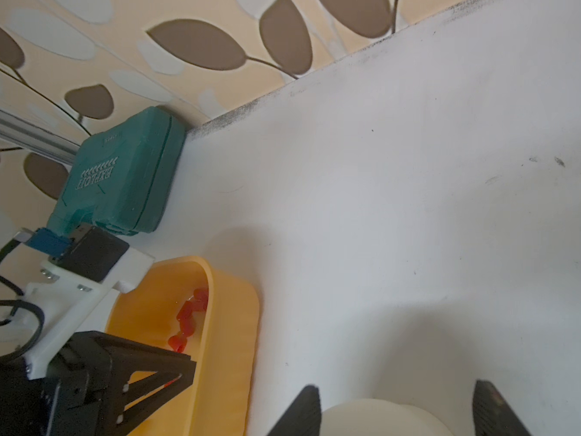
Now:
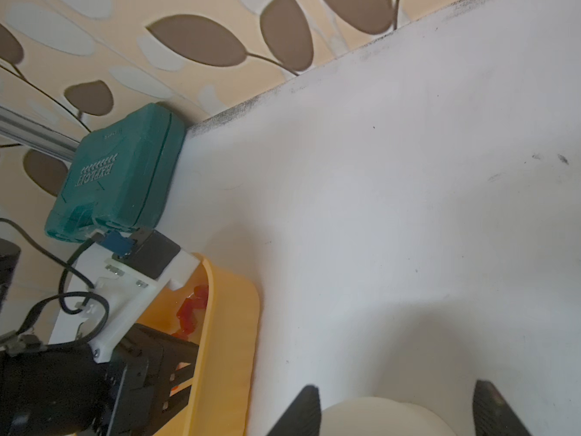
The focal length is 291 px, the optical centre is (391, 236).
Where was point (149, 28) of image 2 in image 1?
[149, 32]
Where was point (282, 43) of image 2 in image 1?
[282, 47]
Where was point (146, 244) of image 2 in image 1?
moved
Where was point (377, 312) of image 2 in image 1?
[376, 314]
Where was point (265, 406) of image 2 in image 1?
[265, 408]
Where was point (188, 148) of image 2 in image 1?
[188, 151]
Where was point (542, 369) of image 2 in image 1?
[539, 370]
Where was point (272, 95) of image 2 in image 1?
[271, 98]
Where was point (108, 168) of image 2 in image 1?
[108, 171]
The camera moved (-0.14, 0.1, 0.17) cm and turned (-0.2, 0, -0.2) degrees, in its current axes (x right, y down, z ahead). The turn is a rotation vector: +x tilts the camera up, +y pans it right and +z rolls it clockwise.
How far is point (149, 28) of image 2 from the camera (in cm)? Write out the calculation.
Match in image 1: (149, 32)
Lens distortion: small, but non-square pixels can throw off triangulation
Depth ≈ 37.5 cm
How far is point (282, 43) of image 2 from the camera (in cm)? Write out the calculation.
Match in image 1: (282, 47)
Lens distortion: small, but non-square pixels can throw off triangulation
Depth ≈ 39.4 cm
